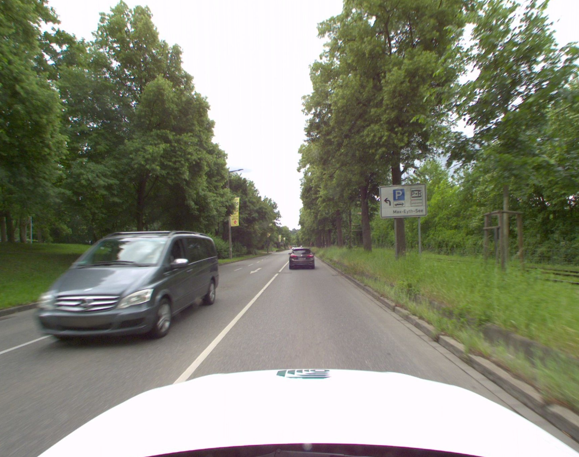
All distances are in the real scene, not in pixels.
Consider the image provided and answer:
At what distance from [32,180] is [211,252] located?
410 inches

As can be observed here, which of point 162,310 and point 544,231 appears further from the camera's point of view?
point 544,231

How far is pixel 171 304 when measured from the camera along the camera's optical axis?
240 inches

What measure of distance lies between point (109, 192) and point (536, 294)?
19.0 m

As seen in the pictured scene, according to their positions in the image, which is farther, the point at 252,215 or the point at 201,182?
the point at 252,215

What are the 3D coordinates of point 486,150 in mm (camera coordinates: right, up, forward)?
(3724, 1446, 6099)

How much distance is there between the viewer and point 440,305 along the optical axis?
19.7 ft

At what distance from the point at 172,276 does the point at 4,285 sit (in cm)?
973

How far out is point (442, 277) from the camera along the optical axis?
254 inches

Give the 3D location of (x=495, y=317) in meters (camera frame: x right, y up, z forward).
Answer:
(2.95, -1.26, 4.51)

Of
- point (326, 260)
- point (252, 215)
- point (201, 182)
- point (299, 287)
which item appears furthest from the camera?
point (252, 215)

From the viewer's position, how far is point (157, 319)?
5.95m

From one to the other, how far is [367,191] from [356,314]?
17520 millimetres

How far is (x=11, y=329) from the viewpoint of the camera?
6789 millimetres

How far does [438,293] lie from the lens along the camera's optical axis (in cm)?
629

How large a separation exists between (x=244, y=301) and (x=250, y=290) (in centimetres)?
240

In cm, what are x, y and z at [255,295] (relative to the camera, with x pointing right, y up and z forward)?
(-106, -210, 1026)

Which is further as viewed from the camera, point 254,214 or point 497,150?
point 254,214

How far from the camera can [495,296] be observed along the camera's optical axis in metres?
4.99

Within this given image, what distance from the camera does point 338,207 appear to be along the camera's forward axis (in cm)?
3443

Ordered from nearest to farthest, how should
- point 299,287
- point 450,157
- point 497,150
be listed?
1. point 497,150
2. point 450,157
3. point 299,287

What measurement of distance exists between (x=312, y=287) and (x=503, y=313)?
310 inches

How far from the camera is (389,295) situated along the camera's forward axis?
828cm
